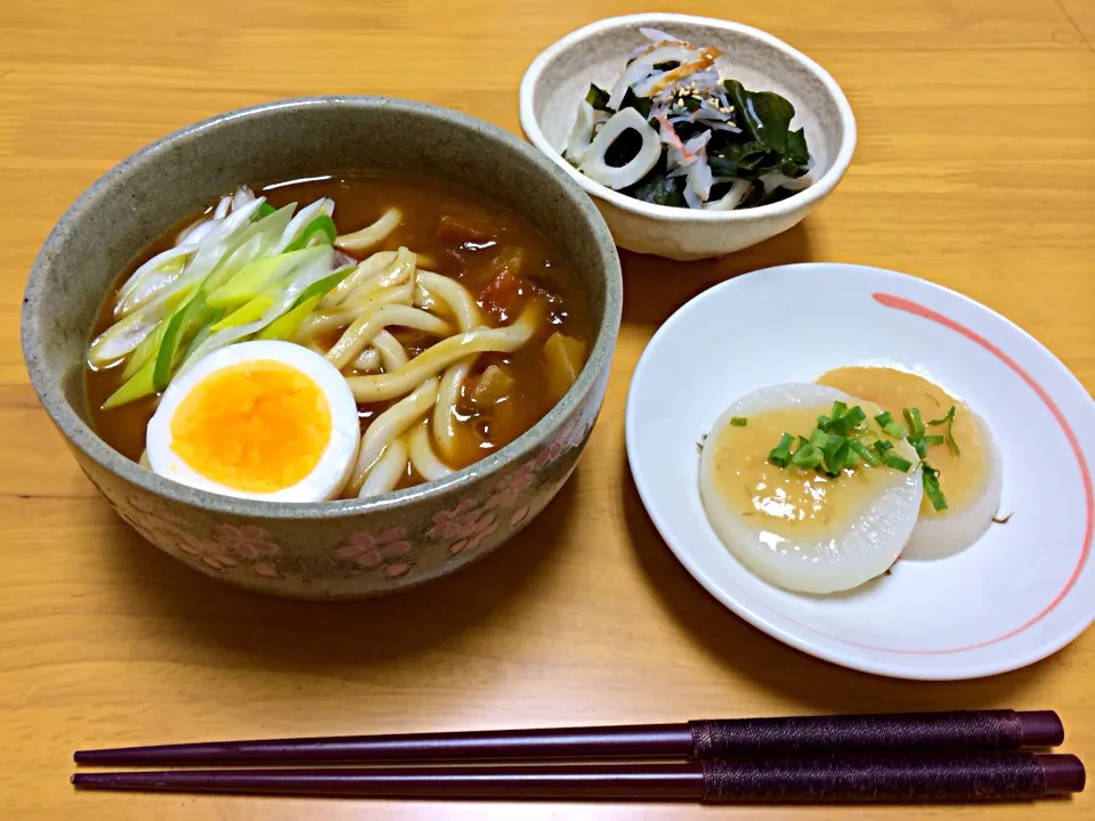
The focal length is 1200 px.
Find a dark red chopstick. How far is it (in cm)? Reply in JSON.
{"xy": [654, 780], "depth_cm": 27.2}
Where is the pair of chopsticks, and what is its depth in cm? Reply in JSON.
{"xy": [640, 765], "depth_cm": 27.7}
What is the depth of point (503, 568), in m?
0.31
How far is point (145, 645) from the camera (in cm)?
28.8
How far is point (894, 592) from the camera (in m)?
0.31
